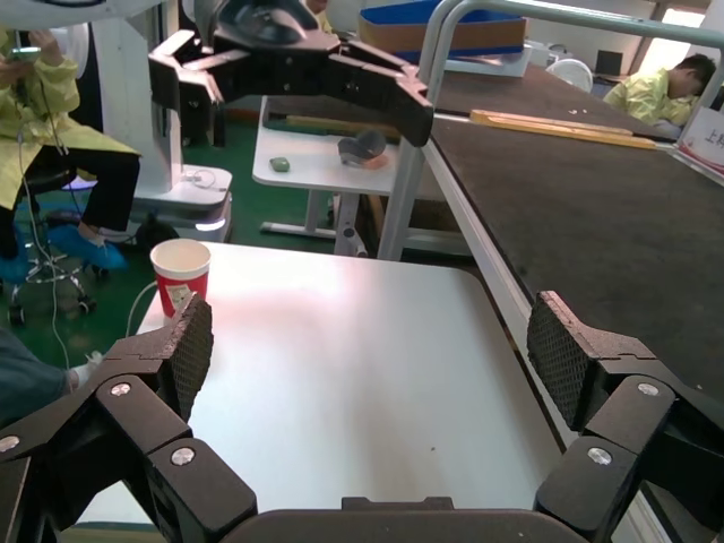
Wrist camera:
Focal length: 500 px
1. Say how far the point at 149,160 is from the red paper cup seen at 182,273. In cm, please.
About 154.8 cm.
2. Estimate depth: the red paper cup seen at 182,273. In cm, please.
About 64.5 cm.
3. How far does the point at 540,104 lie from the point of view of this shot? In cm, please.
About 130.5 cm.
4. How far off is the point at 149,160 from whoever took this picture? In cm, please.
About 198.0 cm.
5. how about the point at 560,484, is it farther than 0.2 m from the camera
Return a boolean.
False
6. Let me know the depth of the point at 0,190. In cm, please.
About 135.3 cm.
